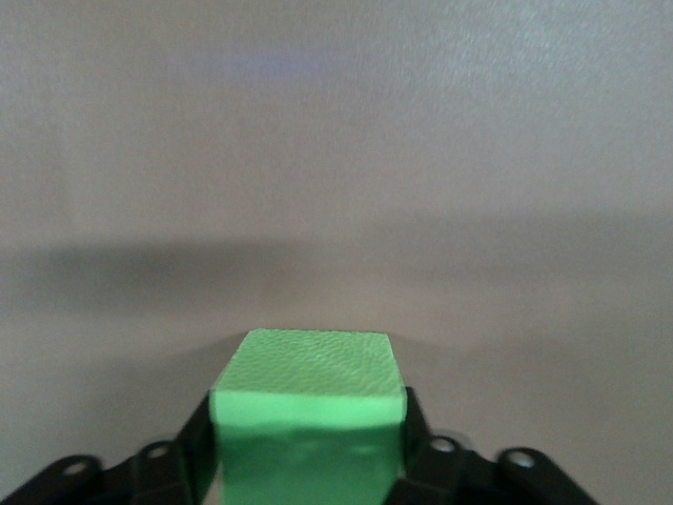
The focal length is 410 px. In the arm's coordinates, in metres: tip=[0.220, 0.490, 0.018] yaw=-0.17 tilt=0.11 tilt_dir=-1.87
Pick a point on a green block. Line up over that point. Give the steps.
Green block: at (307, 411)
Spot straight below the gripper: (312, 402)
Offset right in the picture ≈ 0.001 m
Offset up in the picture ≈ 0.018 m, after correcting for the viewing angle (in raw pixels, the point is below the landing spot)
Picture right, in the arm's axes = (cos(yaw), sin(yaw)) = (cos(-0.17), sin(-0.17)) = (0.986, -0.169)
Picture up, in the arm's axes = (-sin(yaw), cos(yaw)) = (0.169, 0.986)
Move = offset right × picture right + offset up × picture up = 0.001 × (0.986, -0.169) + 0.018 × (0.169, 0.986) = (0.004, 0.018) m
Goal = tip + move = (0.220, 0.490) + (0.004, 0.018) = (0.224, 0.508) m
Length of the move = √(0.004² + 0.018²) = 0.018 m
Lined up to begin with (within 0.02 m)? 0.018 < 0.02, so yes
